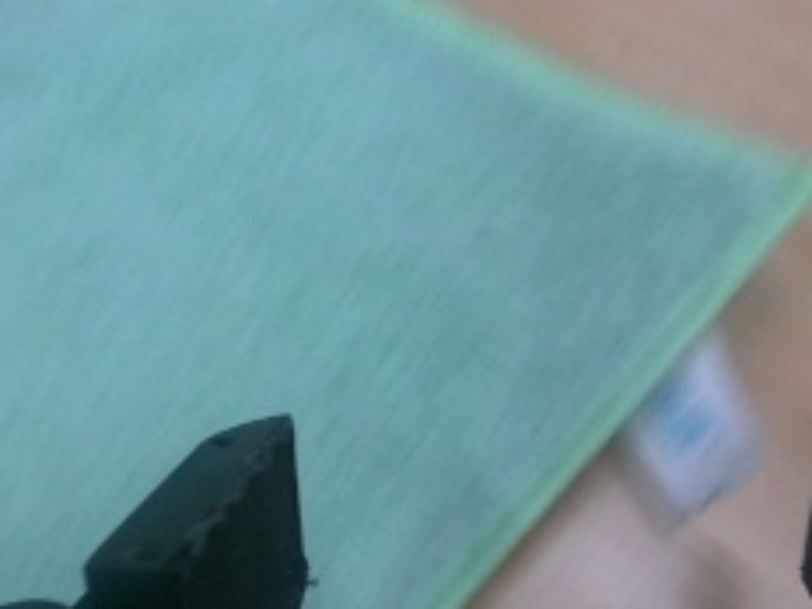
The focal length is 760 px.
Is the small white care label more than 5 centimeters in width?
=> Nope.
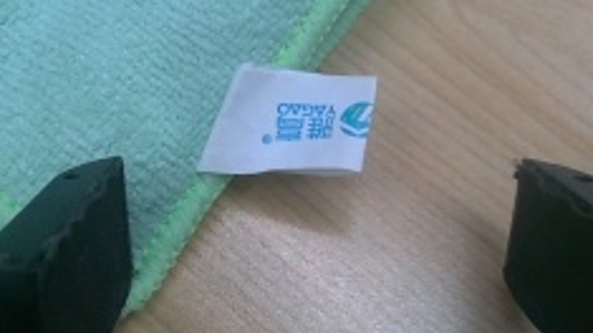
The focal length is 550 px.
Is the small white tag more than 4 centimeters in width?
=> Nope.
